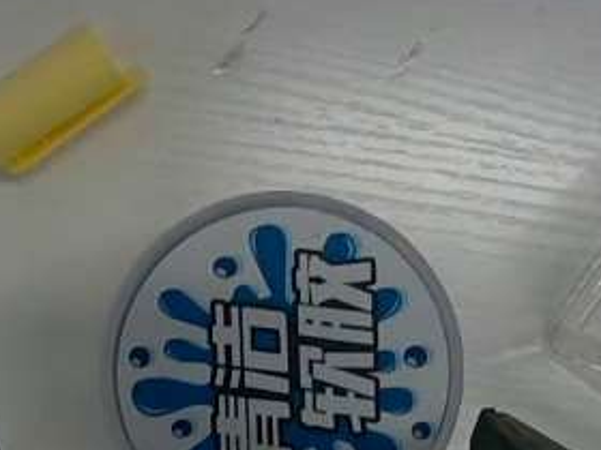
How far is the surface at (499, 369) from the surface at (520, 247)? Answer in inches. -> 1.3 in
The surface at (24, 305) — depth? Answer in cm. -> 21.0 cm
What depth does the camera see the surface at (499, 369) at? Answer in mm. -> 219 mm
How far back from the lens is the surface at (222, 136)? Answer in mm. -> 217 mm
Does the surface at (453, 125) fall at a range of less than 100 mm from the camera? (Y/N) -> N
